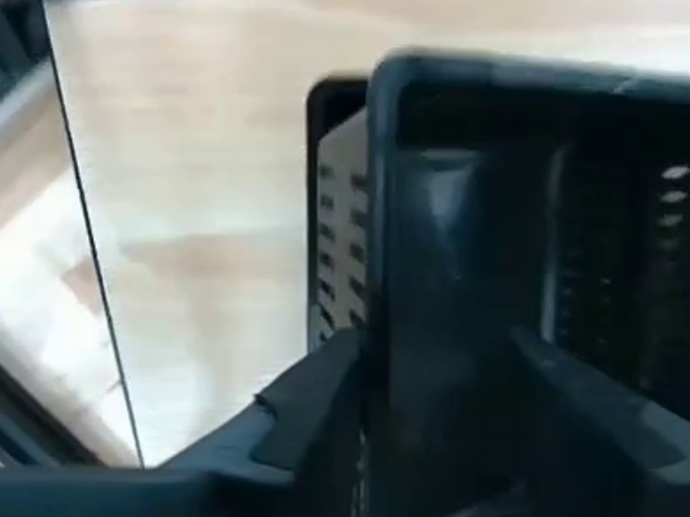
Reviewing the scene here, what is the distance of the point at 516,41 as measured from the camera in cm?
21.1

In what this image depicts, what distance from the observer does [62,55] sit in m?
0.217

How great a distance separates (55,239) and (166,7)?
12.3 centimetres

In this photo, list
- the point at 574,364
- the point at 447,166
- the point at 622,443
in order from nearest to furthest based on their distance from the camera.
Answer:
the point at 622,443
the point at 574,364
the point at 447,166

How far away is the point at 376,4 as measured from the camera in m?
0.248

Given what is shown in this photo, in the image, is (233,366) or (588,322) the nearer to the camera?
(588,322)

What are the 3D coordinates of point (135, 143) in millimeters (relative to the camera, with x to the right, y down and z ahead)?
(-79, -43, 222)

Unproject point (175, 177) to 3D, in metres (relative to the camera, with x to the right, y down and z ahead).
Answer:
(-0.064, -0.031, 0.224)

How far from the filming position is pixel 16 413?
10.97 inches

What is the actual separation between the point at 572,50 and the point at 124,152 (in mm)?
174

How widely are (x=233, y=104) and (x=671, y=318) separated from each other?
16.6 centimetres

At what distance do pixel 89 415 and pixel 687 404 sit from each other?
10.32 inches

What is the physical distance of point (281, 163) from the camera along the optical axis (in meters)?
0.224

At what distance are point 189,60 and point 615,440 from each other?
201 millimetres

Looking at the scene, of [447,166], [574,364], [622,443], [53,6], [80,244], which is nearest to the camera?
[622,443]

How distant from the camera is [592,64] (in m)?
0.211

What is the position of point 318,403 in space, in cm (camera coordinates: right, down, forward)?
(-0.3, 1.8, 7.3)

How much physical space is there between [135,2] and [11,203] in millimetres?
116

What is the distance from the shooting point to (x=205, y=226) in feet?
0.748

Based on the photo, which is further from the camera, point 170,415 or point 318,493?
point 170,415

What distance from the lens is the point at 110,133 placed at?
0.727ft

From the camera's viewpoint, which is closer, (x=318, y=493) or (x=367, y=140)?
(x=318, y=493)

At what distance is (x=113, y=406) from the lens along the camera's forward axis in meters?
0.286
